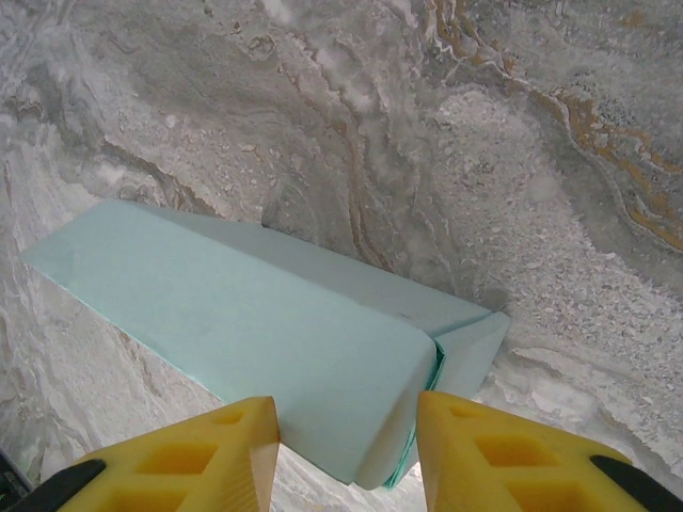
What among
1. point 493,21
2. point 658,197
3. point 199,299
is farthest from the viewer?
point 493,21

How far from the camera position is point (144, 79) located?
330 mm

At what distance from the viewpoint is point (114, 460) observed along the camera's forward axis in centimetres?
6.5

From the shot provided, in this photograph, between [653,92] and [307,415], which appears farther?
[653,92]

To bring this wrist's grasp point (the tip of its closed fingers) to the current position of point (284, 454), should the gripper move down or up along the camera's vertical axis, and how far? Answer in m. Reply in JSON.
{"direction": "down", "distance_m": 0.084}

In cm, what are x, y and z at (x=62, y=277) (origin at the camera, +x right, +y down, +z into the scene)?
(-9.8, 0.7, 14.5)

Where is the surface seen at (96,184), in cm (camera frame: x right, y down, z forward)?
(-21.4, -6.3, 35.9)

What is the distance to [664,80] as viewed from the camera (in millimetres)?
164

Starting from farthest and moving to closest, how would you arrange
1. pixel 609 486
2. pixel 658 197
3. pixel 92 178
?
pixel 92 178 > pixel 658 197 > pixel 609 486

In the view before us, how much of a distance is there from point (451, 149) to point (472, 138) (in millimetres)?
11

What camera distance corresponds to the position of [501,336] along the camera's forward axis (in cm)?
17.9

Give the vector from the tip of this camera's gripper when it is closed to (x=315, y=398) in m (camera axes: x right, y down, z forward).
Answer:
(-0.008, -0.002, 0.005)

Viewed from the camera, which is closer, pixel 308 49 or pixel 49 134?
pixel 308 49

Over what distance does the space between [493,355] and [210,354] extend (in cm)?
12.8

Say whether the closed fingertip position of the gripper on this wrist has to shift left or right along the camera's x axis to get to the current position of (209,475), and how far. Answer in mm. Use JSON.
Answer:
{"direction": "left", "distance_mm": 21}

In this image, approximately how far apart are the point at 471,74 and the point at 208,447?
0.649 feet

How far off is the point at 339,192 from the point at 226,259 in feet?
0.38

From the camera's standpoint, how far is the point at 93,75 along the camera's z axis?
1.207 feet

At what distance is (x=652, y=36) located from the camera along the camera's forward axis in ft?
0.55

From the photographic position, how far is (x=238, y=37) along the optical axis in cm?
28.0

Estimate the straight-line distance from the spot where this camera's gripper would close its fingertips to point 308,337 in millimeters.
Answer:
24

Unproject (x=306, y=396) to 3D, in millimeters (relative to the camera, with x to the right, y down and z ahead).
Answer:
(-9, 33, 99)

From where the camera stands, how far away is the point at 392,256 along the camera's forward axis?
8.64 inches

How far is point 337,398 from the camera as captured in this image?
97mm

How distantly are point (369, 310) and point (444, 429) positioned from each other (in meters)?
0.04

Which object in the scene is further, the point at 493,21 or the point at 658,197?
the point at 493,21

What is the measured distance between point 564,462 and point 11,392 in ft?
1.75
